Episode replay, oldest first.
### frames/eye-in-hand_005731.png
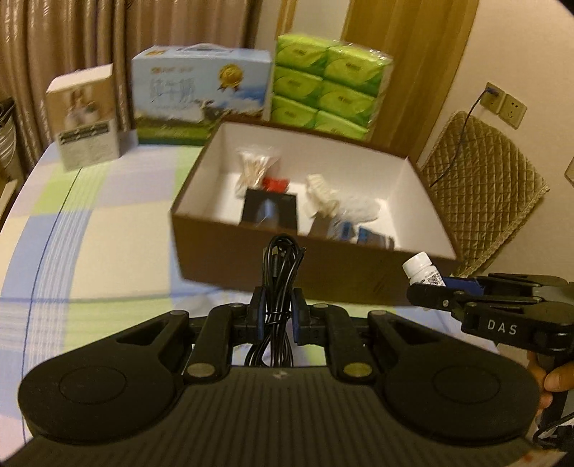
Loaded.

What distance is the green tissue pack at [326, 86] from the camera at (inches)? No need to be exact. 21
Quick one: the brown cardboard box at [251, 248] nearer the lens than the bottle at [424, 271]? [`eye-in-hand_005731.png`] Nope
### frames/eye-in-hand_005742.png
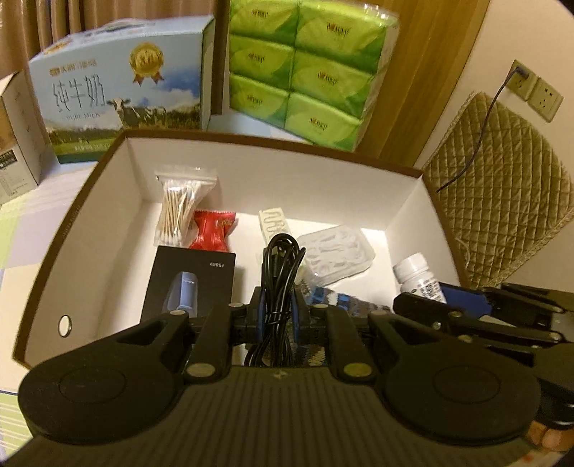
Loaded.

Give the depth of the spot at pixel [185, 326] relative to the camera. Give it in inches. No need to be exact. 4
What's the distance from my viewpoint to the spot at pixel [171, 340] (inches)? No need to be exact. 3
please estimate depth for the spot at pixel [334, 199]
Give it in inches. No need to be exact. 12
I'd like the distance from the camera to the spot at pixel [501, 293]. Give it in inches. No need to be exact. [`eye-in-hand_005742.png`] 5
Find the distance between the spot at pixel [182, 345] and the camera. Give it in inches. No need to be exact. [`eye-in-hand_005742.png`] 3
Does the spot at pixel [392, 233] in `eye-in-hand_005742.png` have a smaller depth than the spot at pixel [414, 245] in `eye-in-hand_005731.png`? Yep
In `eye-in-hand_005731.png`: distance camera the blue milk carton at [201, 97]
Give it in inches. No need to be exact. 18
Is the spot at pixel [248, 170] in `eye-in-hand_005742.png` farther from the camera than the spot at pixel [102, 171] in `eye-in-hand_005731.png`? Nope
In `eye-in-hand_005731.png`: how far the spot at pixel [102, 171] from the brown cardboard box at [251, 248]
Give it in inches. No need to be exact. 15
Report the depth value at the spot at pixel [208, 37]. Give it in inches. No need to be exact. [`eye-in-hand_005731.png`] 42
